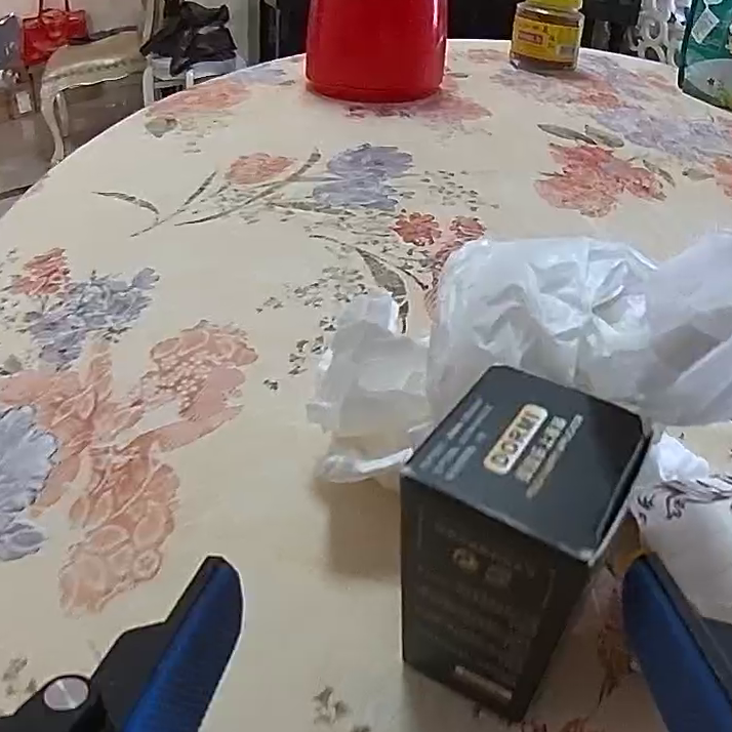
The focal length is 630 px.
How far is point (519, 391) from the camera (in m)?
0.128
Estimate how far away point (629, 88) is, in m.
0.709
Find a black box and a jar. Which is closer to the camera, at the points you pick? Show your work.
Black box: at (518, 488), depth ≈ 11.0 cm
Jar: at (546, 34), depth ≈ 67.1 cm
Comparison: 11.0 < 67.1
Closer to the camera: black box
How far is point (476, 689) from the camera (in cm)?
15.4
